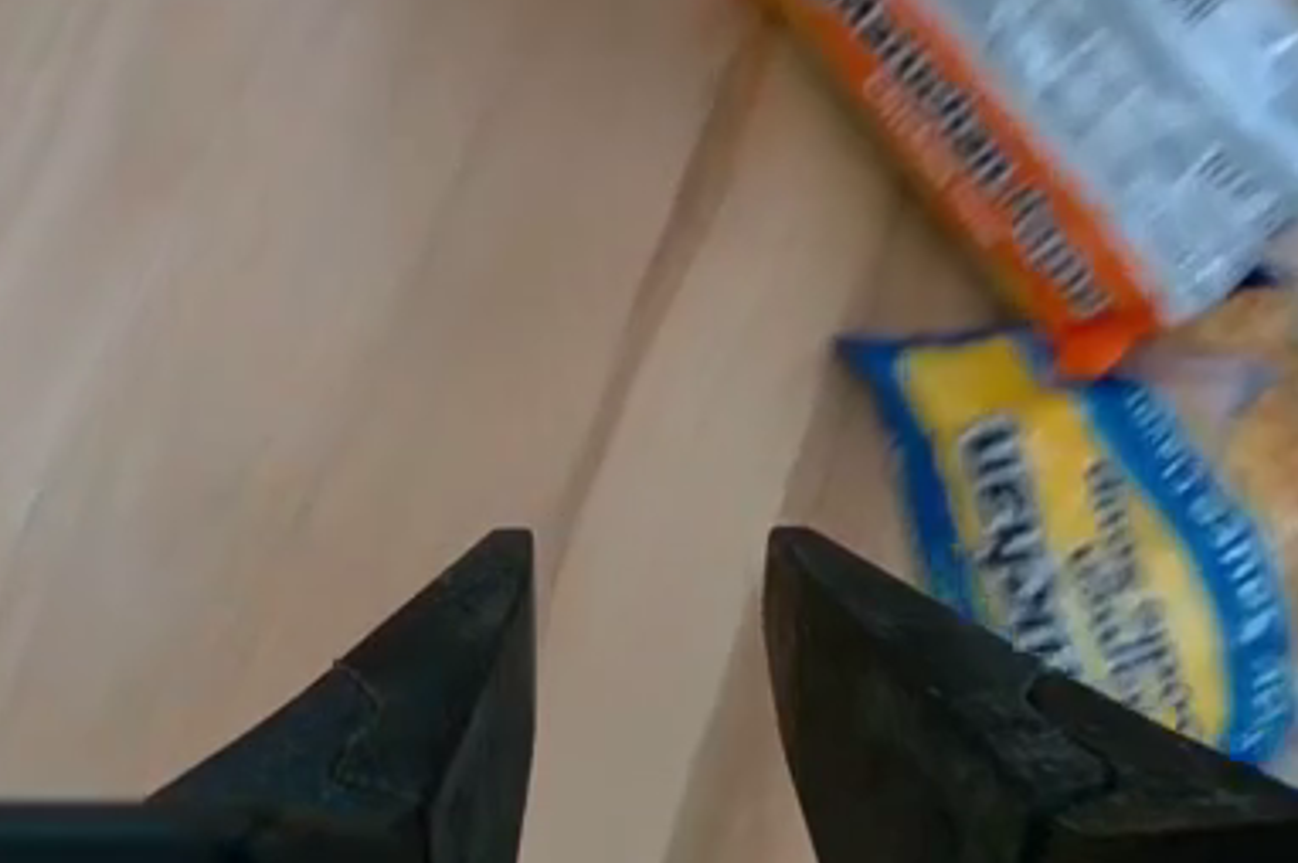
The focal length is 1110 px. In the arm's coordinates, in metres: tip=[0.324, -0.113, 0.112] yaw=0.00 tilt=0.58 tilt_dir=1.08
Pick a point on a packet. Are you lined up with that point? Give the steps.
Packet: pixel (1044, 5)
Going straight down, the gripper lands at: (438, 588)
Offset right in the image ~ 0.121 m
Offset up in the image ~ 0.123 m
Image right, in the arm's axes = (cos(yaw), sin(yaw)) = (cos(0.00), sin(0.00)) = (1.000, 0.000)
Image up, in the arm's axes = (-sin(yaw), cos(yaw)) = (0.000, 1.000)
Move = offset right * image right + offset up * image up = 0.121 * (1.000, 0.000) + 0.123 * (0.000, 1.000) = (0.121, 0.123) m
Goal = tip + move = (0.324, -0.113) + (0.121, 0.123) = (0.445, 0.010) m
Distance to move = sqrt(0.121**2 + 0.123**2) = 0.173 m
Lined up (within 0.02 m)? 0.173 >= 0.02, so no
